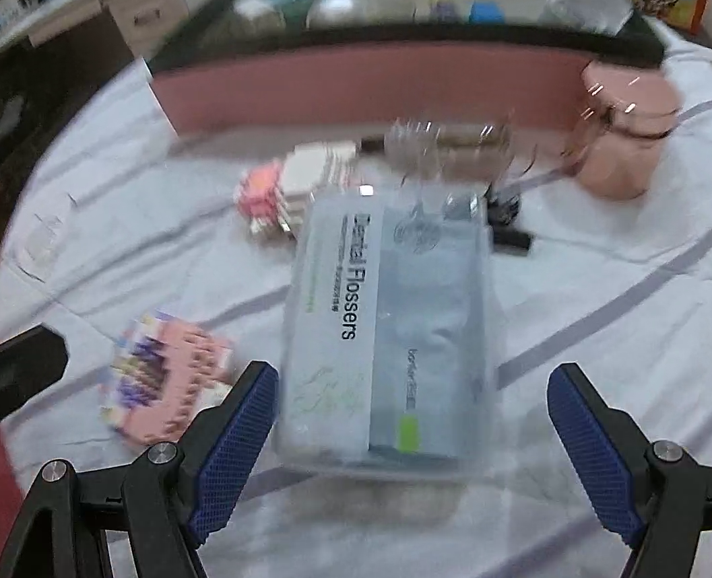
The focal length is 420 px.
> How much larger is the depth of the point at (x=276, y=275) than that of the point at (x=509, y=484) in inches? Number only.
2.2
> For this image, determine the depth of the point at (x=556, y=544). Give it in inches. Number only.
3.8
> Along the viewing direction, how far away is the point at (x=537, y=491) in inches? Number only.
4.2
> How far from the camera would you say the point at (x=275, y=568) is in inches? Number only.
4.3
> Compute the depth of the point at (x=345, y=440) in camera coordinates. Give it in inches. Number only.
4.0
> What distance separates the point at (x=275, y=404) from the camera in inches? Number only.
4.5
